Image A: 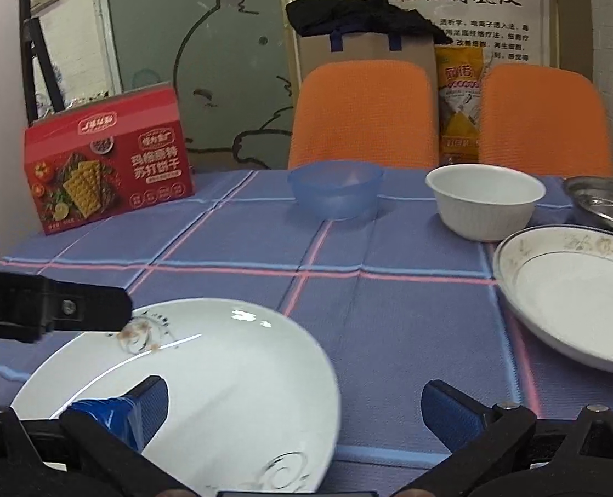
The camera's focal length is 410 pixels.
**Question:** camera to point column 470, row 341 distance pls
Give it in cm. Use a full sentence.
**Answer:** Relative to the camera, point column 470, row 341 sits at a depth of 23.5 centimeters.

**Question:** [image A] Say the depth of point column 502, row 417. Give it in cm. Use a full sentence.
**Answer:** The photo places point column 502, row 417 at a depth of 8.0 centimeters.

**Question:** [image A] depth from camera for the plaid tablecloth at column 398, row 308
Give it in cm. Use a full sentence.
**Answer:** The depth of the plaid tablecloth at column 398, row 308 is 27.3 centimeters.

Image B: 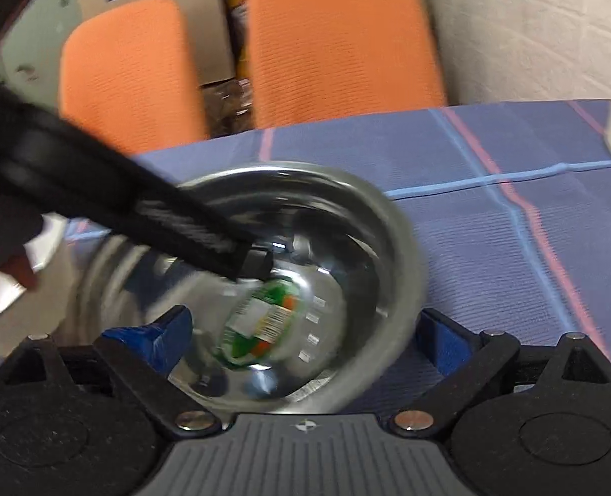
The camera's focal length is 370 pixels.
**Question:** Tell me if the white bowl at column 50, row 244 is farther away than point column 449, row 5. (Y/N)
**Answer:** N

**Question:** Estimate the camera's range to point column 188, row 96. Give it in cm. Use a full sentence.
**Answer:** Point column 188, row 96 sits 64.2 centimeters from the camera.

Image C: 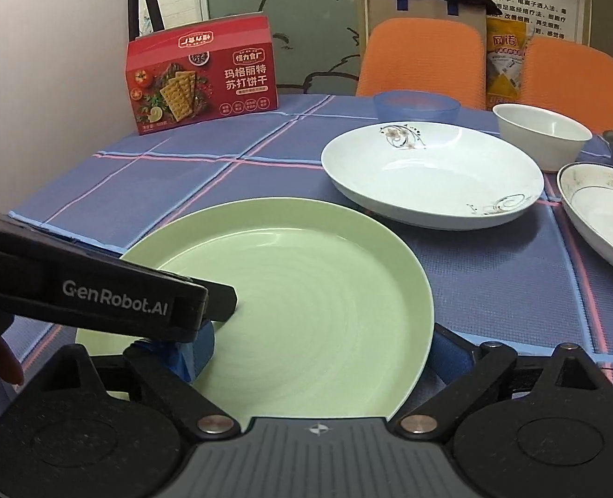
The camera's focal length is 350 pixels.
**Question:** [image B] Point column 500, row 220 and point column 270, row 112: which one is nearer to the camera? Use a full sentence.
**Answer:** Of point column 500, row 220 and point column 270, row 112, the shallower in depth is point column 500, row 220.

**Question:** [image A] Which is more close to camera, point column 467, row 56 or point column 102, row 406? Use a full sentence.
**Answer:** Looking at point column 467, row 56 and point column 102, row 406, the camera sits closer to point column 102, row 406.

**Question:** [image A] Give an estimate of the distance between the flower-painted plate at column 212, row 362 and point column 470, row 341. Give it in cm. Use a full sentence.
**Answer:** As the crow flies, the flower-painted plate at column 212, row 362 to point column 470, row 341 is 15.5 centimeters.

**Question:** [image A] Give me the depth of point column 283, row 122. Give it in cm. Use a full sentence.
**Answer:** Relative to the camera, point column 283, row 122 sits at a depth of 153.5 centimeters.

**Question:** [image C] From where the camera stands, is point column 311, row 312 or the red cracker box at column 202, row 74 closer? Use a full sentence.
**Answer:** Of point column 311, row 312 and the red cracker box at column 202, row 74, the shallower in depth is point column 311, row 312.

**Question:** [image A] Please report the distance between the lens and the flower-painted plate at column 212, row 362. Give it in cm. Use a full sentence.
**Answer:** The flower-painted plate at column 212, row 362 has a depth from the camera of 21.3 centimeters.

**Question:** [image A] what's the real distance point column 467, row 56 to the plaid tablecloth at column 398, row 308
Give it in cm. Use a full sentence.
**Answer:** The Euclidean distance from point column 467, row 56 to the plaid tablecloth at column 398, row 308 measures 120.6 centimeters.

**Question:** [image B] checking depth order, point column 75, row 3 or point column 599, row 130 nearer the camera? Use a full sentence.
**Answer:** Of point column 75, row 3 and point column 599, row 130, the camera is closer to point column 599, row 130.

